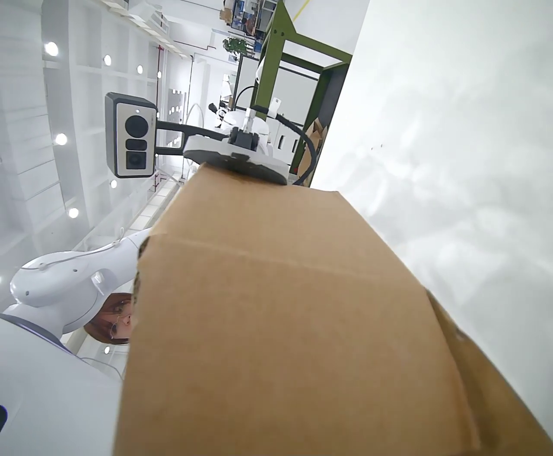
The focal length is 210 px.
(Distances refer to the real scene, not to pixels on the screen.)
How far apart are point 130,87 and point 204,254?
627.2 centimetres

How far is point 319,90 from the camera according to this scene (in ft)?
3.299

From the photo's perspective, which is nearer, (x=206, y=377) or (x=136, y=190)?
(x=206, y=377)

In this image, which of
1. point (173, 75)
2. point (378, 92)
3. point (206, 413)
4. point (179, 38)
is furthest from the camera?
point (173, 75)

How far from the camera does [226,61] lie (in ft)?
16.254

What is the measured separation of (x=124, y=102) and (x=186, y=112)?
648.2 centimetres

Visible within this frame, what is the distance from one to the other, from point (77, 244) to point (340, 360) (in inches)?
215.26

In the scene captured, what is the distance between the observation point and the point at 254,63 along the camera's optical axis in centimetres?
126.7

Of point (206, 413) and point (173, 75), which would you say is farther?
point (173, 75)

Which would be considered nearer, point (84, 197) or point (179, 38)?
point (84, 197)

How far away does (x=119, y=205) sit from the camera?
4893mm

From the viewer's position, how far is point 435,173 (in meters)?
0.243

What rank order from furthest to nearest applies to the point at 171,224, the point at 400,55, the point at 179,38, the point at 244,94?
the point at 179,38 → the point at 244,94 → the point at 400,55 → the point at 171,224

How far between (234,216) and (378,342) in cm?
7.1

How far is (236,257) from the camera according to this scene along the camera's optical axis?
0.075 meters

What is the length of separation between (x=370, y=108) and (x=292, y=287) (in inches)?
16.75

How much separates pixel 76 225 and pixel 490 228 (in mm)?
5494

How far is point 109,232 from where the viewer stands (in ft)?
15.329

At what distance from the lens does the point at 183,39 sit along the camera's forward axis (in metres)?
4.860

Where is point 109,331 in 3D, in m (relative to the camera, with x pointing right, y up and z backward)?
(-0.553, -0.389, -0.683)

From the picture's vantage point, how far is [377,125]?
35.4 cm

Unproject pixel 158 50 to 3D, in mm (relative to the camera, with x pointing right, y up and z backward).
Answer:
(-2931, 4448, -5171)

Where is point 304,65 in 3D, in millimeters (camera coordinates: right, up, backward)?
(165, 731, -953)
